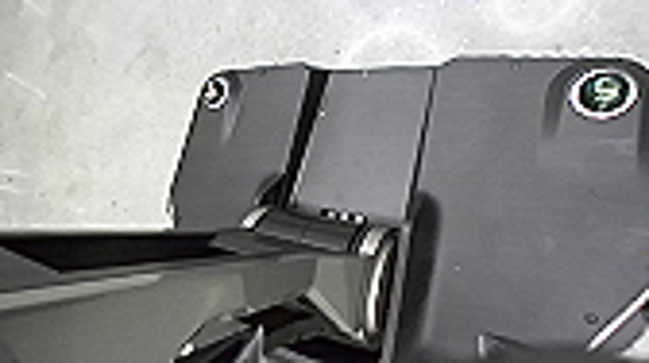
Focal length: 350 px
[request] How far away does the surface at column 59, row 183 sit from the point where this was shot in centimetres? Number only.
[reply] 128.4
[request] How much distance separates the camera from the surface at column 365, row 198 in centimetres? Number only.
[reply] 49.2
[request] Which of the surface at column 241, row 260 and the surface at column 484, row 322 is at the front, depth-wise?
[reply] surface at column 241, row 260
